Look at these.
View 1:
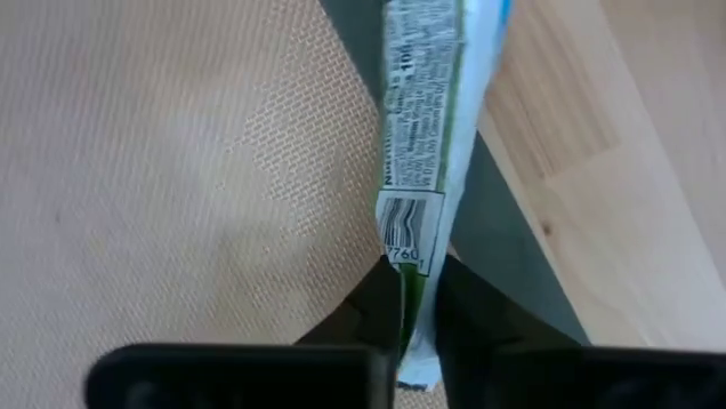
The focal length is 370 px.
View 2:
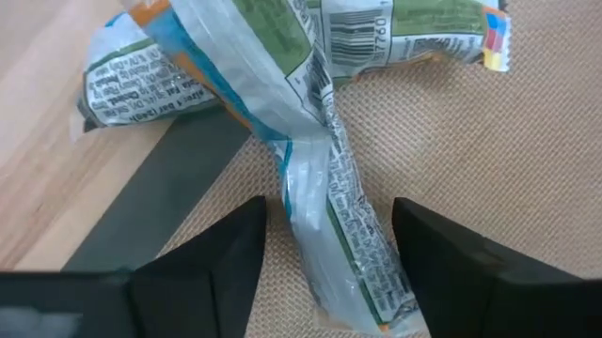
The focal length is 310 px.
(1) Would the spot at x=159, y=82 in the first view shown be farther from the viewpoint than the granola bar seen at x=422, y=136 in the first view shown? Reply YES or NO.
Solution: YES
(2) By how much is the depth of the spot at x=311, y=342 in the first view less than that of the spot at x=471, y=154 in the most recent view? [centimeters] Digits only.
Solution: 5.1
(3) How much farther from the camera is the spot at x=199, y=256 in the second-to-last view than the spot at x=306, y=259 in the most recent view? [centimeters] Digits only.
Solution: 3.0
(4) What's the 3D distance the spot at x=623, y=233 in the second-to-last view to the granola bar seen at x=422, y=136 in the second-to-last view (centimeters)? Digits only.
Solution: 8.0
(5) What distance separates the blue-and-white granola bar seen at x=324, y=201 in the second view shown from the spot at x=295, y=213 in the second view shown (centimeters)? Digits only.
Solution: 0.9
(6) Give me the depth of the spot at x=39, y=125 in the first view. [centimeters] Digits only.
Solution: 11.7
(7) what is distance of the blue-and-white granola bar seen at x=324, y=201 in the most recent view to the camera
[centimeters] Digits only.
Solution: 8.2
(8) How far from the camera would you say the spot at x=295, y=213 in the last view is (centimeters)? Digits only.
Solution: 8.5
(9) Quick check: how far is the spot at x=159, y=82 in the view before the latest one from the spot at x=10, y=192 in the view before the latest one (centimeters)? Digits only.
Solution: 5.9
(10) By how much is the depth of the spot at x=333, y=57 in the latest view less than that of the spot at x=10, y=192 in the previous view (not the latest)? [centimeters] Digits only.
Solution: 2.9
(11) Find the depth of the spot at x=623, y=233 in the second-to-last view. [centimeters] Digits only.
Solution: 12.0
